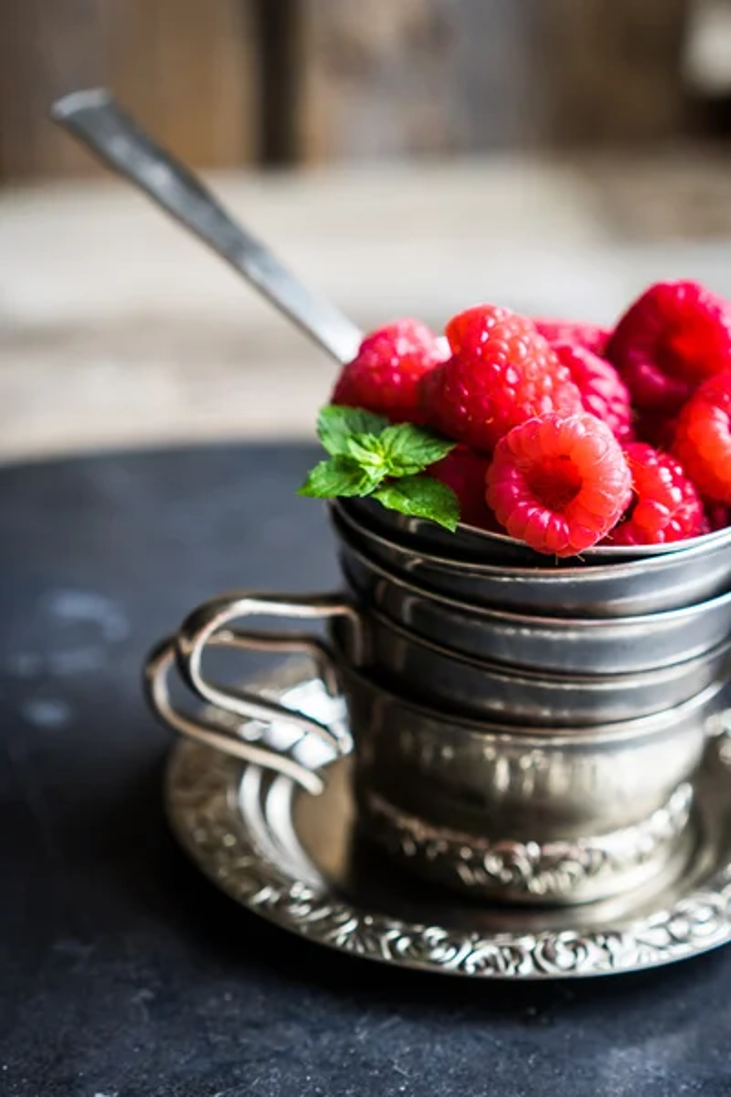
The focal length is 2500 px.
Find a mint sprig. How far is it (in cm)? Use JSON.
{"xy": [381, 465], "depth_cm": 39.7}
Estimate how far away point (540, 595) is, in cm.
39.1
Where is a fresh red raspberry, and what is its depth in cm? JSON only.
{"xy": [496, 379], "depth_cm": 39.5}
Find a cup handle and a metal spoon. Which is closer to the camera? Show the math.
Cup handle: pixel (249, 701), depth ≈ 42.4 cm
Metal spoon: pixel (198, 213), depth ≈ 47.2 cm
Compare the depths: 42.4 < 47.2
Answer: cup handle
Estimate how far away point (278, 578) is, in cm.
52.0
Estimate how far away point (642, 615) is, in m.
0.395
